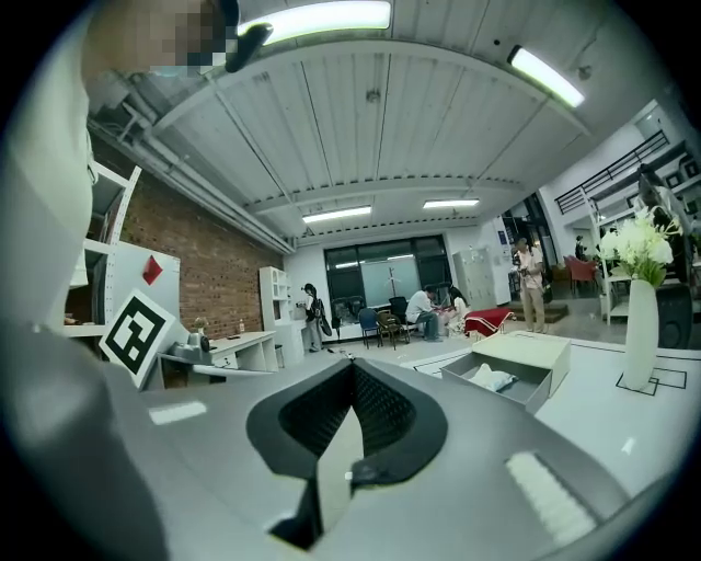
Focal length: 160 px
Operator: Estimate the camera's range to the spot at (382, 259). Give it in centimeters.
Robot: That's 427.9 centimeters.
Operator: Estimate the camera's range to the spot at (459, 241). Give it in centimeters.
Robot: That's 384.6 centimeters.
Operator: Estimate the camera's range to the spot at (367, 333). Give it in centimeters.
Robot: That's 375.4 centimeters.
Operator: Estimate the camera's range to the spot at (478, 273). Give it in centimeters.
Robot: That's 346.8 centimeters.
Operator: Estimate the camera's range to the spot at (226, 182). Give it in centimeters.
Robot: That's 177.9 centimeters.
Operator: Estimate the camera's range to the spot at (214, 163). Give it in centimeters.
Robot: That's 141.1 centimeters.
